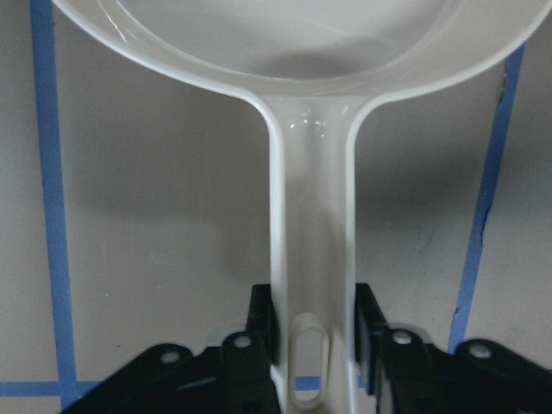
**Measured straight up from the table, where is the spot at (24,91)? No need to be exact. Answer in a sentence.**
Relative to the table, the height of the spot at (24,91) is 0 millimeters.

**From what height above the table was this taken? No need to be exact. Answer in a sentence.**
The lens's height over the table is 214 millimeters.

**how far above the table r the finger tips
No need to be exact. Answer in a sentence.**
The fingertips are 72 millimeters off the table.

